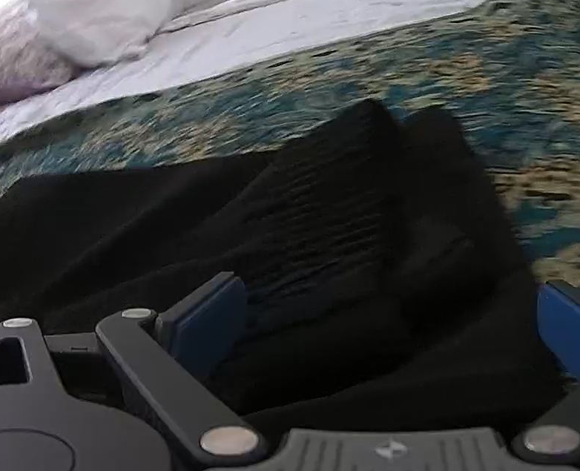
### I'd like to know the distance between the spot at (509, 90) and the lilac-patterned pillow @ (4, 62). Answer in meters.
About 1.153 meters, straight-line.

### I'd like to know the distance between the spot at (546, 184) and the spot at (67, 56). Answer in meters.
About 1.144 meters, straight-line.

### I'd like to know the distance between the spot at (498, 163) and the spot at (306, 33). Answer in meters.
About 0.555 meters, straight-line.

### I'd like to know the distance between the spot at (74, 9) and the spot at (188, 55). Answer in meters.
About 0.380 meters, straight-line.

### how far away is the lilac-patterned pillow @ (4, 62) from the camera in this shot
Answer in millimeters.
That's 1115 millimeters.

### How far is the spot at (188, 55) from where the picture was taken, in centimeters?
The camera is 90.7 centimeters from the spot at (188, 55).

